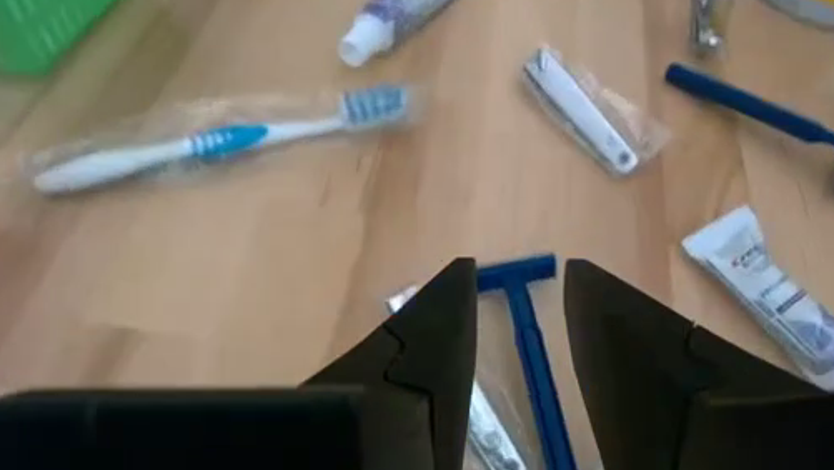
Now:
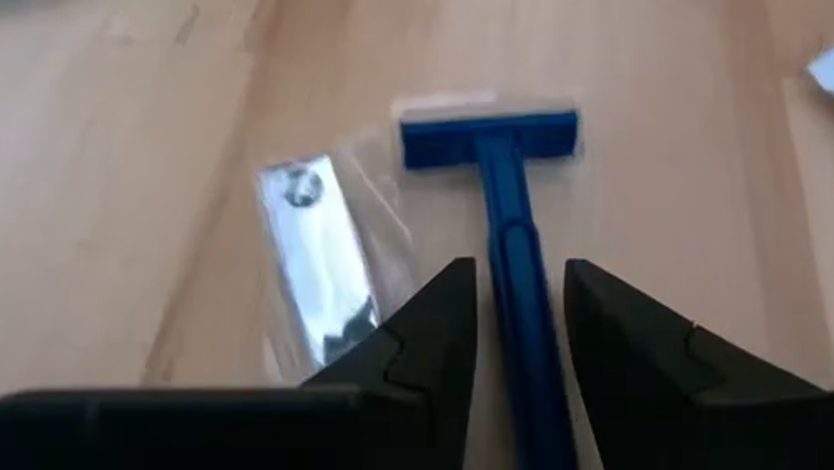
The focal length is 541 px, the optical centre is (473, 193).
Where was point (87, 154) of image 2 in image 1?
[274, 273]
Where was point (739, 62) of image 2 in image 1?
[645, 234]
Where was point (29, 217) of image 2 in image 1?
[246, 310]
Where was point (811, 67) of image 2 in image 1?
[683, 241]
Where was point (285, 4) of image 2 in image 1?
[382, 184]
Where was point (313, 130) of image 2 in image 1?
[401, 266]
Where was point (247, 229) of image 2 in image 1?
[367, 323]
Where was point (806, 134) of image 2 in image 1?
[679, 281]
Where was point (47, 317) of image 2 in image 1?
[262, 367]
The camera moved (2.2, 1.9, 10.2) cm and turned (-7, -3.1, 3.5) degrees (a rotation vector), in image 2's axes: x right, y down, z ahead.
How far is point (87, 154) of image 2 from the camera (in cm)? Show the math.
Match in image 1: (274, 273)
Lens distortion: small
Corrected for the turn = (274, 273) rotated by (7, 3.1, -3.5) degrees = (312, 216)
Parallax in x = 312 − 87 = 225 px
Pixels from centre = 312 − 473 = -161 px
Depth = (focal length × move right − pixels from centre × move ahead) / parallax = (541 × 2.2 − (-161) × 10.2) / 225 = (1190.2 − (-1642.2)) / 225 = 2832.4 / 225 = 12.6 cm
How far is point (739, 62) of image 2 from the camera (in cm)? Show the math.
Match in image 1: (645, 234)
Lens distortion: small
Corrected for the turn = (645, 234) rotated by (7, 3.1, -3.5) degrees = (678, 156)
Parallax in y = 156 − 62 = 94 px
Pixels from centre = 156 − 193 = -37 px
Depth = (focal length × move down − pixels from centre × move ahead) / parallax = (541 × 1.9 − (-37) × 10.2) / 94 = (1027.9 − (-377.4)) / 94 = 1405.3 / 94 = 14.9 cm
